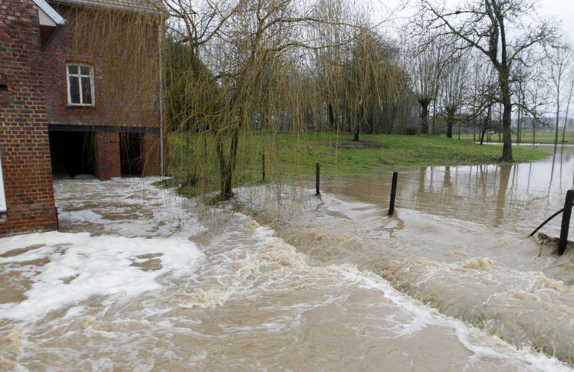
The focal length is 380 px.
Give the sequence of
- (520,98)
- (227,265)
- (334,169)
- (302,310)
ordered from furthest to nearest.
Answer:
(520,98) > (334,169) > (227,265) > (302,310)

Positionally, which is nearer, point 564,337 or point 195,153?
point 564,337

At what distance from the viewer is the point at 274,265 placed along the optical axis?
249 inches

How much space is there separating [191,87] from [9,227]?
13.6 ft

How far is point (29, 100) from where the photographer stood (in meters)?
6.70

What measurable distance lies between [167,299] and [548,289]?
493 centimetres

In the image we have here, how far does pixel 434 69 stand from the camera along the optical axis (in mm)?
31510

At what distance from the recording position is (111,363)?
3666 mm

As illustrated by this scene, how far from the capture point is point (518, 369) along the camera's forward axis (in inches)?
142

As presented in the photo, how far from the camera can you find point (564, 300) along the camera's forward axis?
4494 mm

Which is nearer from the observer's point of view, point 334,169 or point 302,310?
point 302,310

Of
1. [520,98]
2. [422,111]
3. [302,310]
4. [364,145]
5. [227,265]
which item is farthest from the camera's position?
[422,111]

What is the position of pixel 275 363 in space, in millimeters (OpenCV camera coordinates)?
(-114, 1748, 3732)

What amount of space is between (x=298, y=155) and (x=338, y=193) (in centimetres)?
553

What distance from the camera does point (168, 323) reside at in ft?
14.6

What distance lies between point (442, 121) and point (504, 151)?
15.4 ft

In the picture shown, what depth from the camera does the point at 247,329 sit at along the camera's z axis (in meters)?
4.33

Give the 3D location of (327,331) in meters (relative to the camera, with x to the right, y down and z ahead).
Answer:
(0.46, 1.65, 4.32)

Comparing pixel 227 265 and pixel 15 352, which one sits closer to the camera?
pixel 15 352

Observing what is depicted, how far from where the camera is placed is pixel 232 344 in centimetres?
403

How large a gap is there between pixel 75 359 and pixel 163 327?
2.97ft

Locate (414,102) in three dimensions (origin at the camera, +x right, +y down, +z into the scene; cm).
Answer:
(1378, -904, 4022)

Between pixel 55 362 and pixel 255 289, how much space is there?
2.53 m
